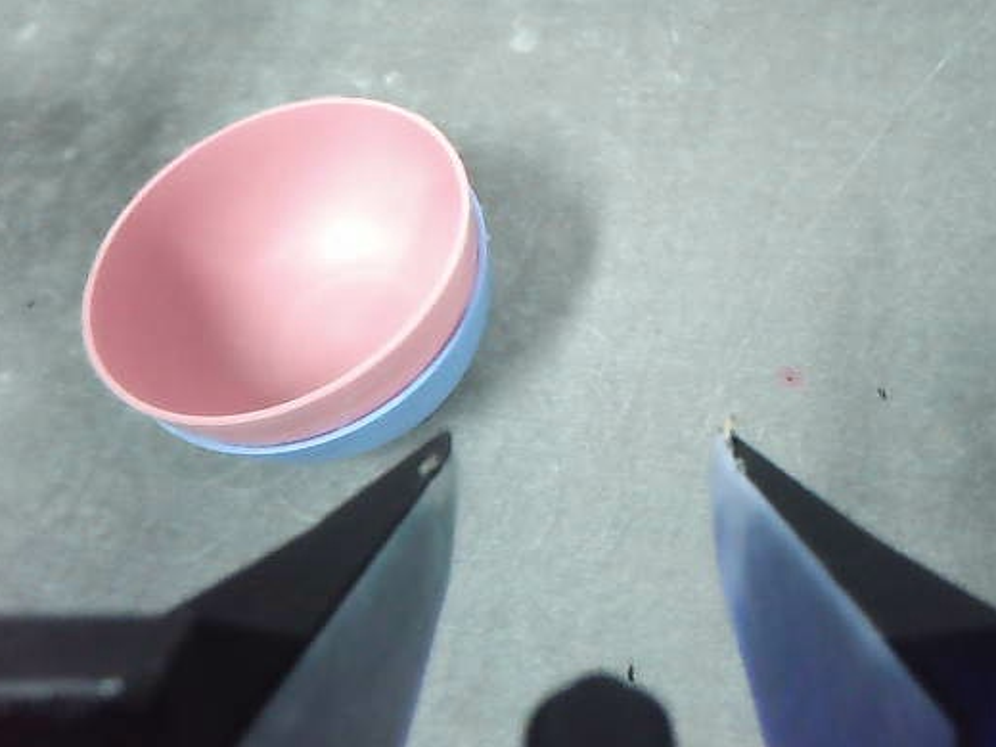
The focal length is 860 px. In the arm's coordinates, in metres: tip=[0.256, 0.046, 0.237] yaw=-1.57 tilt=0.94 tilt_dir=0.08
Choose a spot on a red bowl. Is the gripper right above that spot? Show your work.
Red bowl: at (284, 274)
Where the gripper would land: (650, 701)
Error right in the image ≈ -0.159 m
Error up in the image ≈ 0.174 m
Image right, in the arm's axes = (cos(yaw), sin(yaw)) = (cos(-1.57), sin(-1.57)) = (0.001, -1.000)
Image up, in the arm's axes = (-sin(yaw), cos(yaw)) = (1.000, 0.001)
Move = error right × image right + error up × image up = -0.159 × (0.001, -1.000) + 0.174 × (1.000, 0.001) = (0.174, 0.159) m
Goal = tip + move = (0.256, 0.046) + (0.174, 0.159) = (0.430, 0.205) m
Distance to move = √(0.174² + 0.159²) = 0.236 m
Lined up (within 0.02 m)? 0.236 ≥ 0.02, so no
